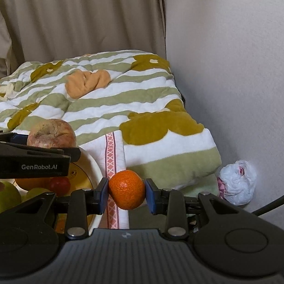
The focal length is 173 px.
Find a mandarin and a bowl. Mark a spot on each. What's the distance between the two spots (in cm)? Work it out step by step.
Mandarin: at (127, 189), depth: about 12.3 cm
Bowl: at (94, 166), depth: about 23.5 cm
Gap in the image plane: about 4.5 cm
Depth gap = 23.5 - 12.3 = 11.2 cm
Total distance = sqrt(gap in the image plane^2 + depth gap^2) = sqrt(4.5^2 + 11.2^2) = 12.1 cm
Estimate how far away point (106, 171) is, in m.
0.264
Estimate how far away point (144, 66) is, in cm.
83.5
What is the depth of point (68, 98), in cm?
70.8
